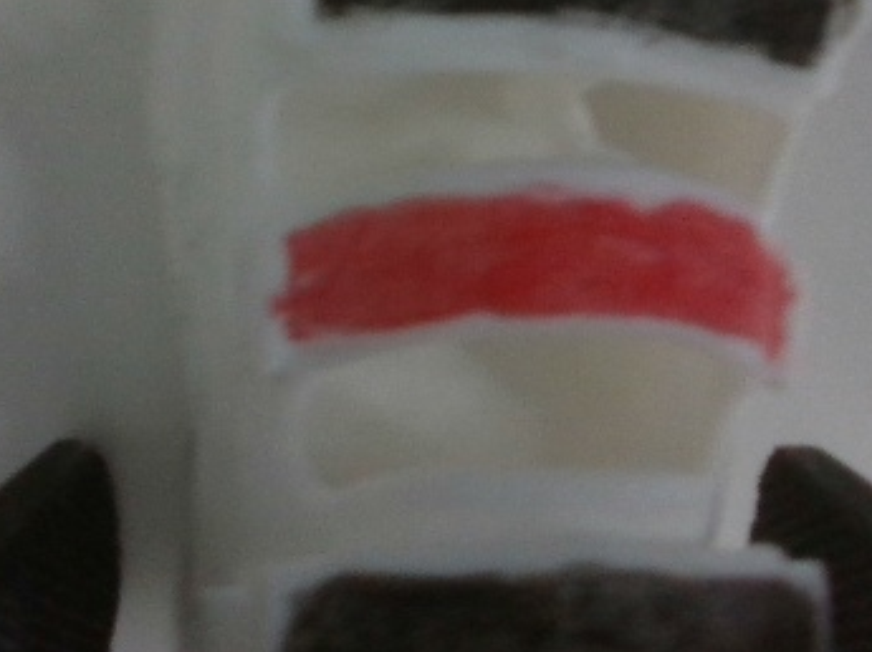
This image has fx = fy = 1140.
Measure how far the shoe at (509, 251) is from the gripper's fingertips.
2 in
